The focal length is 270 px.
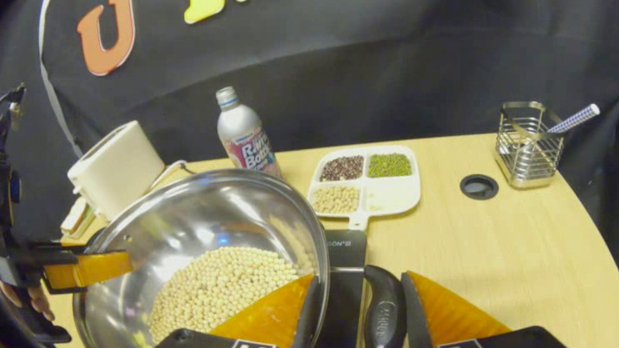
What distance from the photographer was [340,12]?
443mm

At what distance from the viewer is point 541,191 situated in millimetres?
259

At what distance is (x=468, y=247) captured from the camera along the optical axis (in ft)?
0.791

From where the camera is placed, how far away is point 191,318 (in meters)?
0.189

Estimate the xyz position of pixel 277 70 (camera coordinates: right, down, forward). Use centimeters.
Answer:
(-8.1, -26.2, 56.0)

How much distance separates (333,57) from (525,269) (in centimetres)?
53.4

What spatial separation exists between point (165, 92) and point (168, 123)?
113 mm

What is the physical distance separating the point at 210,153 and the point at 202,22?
0.426 m

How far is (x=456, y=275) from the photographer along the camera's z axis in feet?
0.717

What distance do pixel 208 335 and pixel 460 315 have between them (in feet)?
0.305

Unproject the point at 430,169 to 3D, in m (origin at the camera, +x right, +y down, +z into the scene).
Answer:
(0.181, -0.008, 0.374)

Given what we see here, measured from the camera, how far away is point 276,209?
0.734 ft

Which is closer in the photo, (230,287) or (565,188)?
(230,287)

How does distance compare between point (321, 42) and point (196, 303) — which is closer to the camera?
point (196, 303)

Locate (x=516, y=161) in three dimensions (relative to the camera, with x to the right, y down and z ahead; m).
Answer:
(0.263, -0.018, 0.267)

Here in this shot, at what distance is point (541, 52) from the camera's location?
0.347m

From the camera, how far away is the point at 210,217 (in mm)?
262

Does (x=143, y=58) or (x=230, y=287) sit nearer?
(x=230, y=287)

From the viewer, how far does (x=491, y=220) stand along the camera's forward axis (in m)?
0.259

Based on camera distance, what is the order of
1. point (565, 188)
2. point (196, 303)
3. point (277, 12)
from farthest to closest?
1. point (277, 12)
2. point (565, 188)
3. point (196, 303)

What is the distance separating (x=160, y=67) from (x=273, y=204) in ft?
2.133

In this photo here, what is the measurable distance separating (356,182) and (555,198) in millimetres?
288

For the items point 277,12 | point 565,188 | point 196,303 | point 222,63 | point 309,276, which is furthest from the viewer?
point 222,63
